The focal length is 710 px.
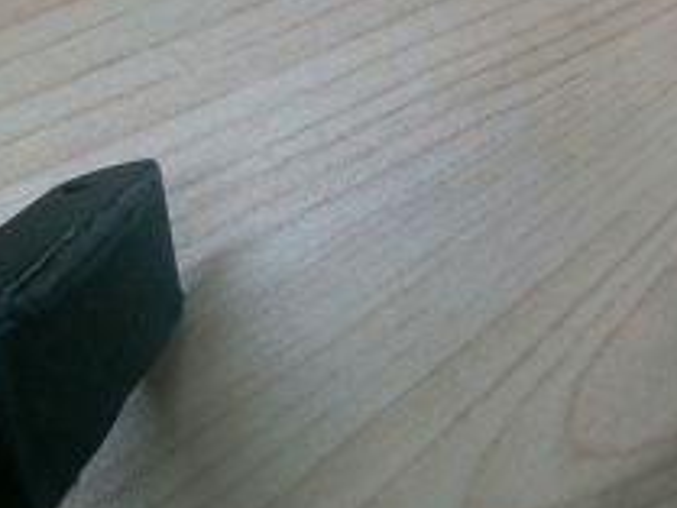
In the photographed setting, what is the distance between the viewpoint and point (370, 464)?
9.5 cm

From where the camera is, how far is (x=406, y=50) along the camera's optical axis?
0.11 meters

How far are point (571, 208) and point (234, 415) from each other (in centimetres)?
5.6

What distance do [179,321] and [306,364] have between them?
0.02 meters

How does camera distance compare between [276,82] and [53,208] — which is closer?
[53,208]

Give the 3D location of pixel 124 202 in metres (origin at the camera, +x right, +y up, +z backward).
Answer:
(-0.023, 0.006, -0.083)

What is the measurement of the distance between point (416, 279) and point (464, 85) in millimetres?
33

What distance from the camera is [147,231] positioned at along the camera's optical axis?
85 millimetres

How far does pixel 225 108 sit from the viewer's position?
115 mm

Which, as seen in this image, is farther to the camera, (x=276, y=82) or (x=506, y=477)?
(x=276, y=82)

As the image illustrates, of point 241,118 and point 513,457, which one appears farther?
point 241,118

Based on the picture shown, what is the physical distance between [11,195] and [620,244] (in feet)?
0.30

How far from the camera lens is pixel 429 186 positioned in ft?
0.35

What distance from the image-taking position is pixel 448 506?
0.300 ft

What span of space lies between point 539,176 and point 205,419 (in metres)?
0.06

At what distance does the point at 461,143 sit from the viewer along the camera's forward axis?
0.352 feet

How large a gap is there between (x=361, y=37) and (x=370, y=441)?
64mm

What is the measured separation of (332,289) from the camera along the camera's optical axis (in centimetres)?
10.3

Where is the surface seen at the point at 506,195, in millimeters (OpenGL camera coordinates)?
(25, 9, -104)

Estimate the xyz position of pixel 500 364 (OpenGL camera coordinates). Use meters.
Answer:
(0.022, -0.015, -0.096)

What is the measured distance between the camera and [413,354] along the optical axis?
98 millimetres
